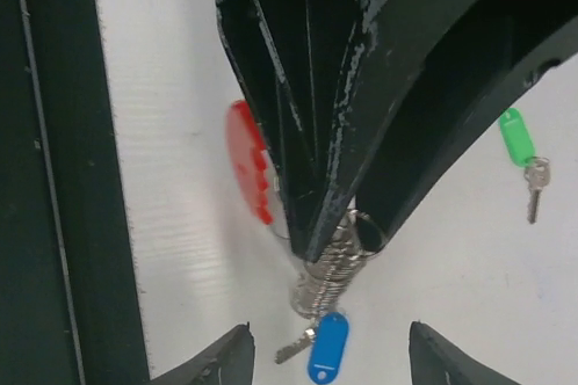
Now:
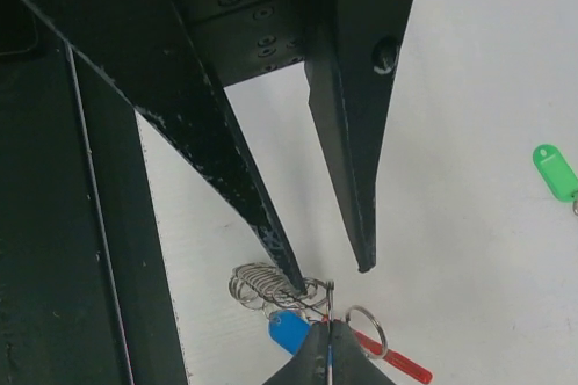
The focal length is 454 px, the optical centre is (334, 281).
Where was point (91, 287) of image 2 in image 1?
[26, 179]
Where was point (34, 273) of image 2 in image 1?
out of view
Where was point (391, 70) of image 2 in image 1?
moved
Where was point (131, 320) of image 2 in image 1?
[75, 224]
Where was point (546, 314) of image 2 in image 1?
[489, 268]
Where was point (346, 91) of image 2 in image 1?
moved
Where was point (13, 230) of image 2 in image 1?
out of view
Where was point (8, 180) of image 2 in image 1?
out of view
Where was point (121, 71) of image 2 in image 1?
moved
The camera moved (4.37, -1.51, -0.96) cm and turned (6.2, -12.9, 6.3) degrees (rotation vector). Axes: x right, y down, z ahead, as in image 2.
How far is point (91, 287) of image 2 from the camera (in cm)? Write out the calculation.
Match in image 1: (26, 179)
Lens distortion: small
With the camera's turn undone = (26, 179) rotated by (-6.2, 12.9, -6.3) degrees = (155, 263)
Disparity in x = 155 − 91 = 64 px
Pixels from centre = 155 − 334 = -179 px
Depth = (focal length × move right − pixels from centre × move ahead) / disparity = (454 × 4.37 − (-179) × (-0.96)) / 64 = (1983.98 − 171.84) / 64 = 1812.14 / 64 = 28.3 cm
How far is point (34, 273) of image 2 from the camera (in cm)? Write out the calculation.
Match in image 1: out of view, so can't triangulate
Estimated depth ≈ 27.9 cm
